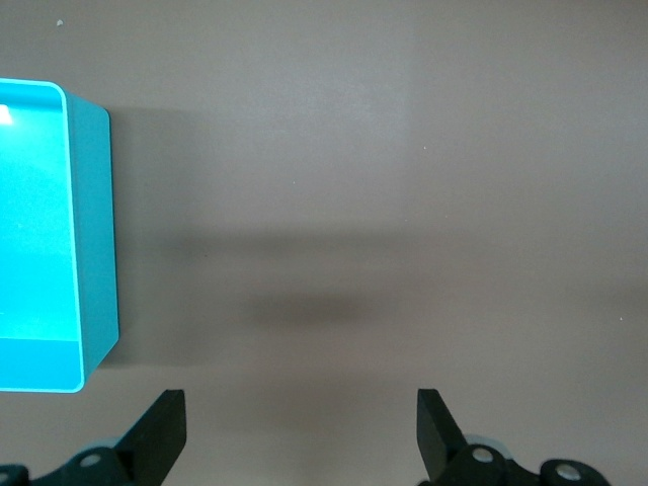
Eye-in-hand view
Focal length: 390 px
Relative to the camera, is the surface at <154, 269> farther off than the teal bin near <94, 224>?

Yes.

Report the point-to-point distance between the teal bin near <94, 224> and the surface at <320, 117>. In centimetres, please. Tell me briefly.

Estimated: 28.4 cm.

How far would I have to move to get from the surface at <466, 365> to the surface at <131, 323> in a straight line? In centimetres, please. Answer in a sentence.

That's roughly 46.1 cm.

